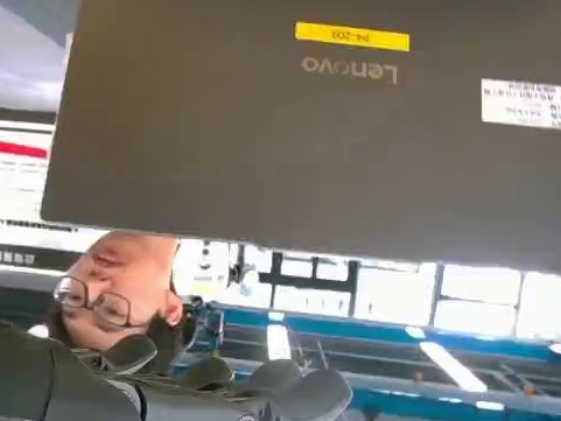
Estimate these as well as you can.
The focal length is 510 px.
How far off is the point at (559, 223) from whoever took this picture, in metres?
0.328 m
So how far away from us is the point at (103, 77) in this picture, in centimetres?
31.7 cm
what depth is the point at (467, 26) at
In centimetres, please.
36.1 cm
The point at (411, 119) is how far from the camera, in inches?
13.2 in
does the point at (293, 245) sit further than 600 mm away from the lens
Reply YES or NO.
NO
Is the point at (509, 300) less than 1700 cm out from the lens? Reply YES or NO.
YES
